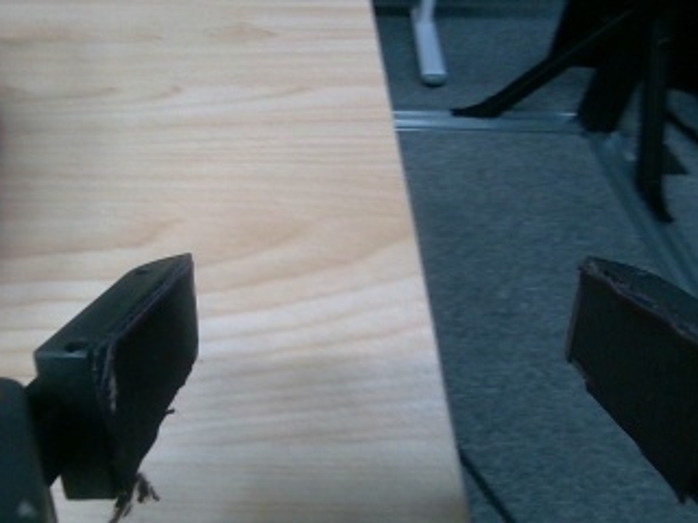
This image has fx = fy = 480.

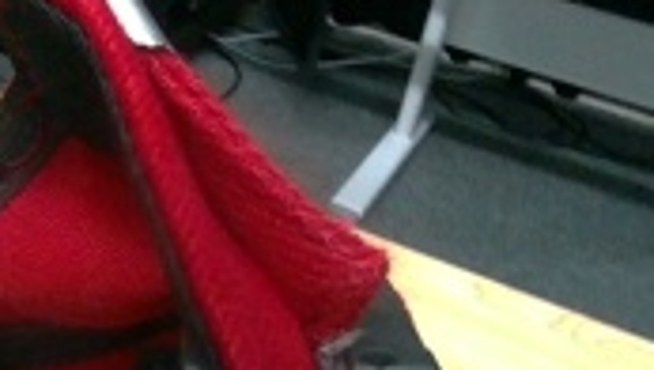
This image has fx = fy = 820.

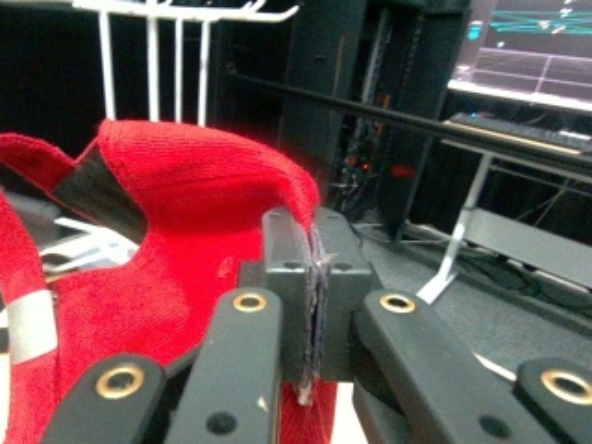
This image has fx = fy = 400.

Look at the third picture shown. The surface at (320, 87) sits 1671 millimeters from the camera.
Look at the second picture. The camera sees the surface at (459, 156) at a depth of 1926 millimeters.
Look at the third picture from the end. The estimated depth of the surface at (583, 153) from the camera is 1215 millimeters.
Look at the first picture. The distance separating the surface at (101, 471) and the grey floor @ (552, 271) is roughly 999 millimeters.
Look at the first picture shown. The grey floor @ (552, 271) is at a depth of 961 millimeters.
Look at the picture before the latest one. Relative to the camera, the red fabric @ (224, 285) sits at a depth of 81 millimeters.
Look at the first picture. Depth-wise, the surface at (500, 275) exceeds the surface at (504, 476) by 243 millimeters.
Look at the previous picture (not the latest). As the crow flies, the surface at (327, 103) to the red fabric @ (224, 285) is 1938 millimeters.
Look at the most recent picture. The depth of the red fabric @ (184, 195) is 138 millimeters.
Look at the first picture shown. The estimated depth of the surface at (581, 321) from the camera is 93 millimeters.
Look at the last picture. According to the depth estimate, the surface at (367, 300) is 75 millimeters from the camera.
